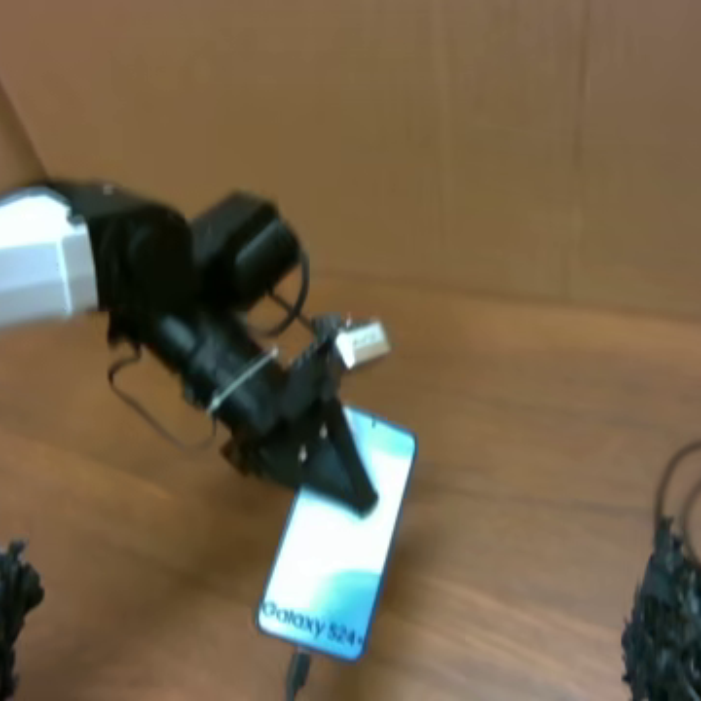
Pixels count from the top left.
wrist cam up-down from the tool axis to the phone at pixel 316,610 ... 249 mm down.
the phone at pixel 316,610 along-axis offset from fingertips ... 224 mm.
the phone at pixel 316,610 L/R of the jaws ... Left.
